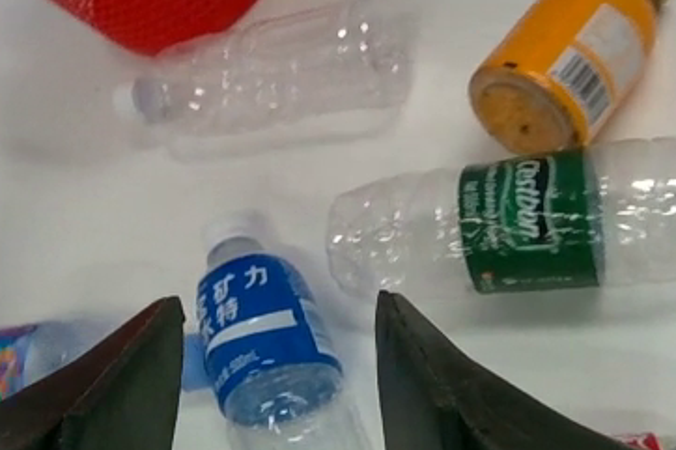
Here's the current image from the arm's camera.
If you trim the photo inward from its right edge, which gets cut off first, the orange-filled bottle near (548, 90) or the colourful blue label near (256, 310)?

the orange-filled bottle

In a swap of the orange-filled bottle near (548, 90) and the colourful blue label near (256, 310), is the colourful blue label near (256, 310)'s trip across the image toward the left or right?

right

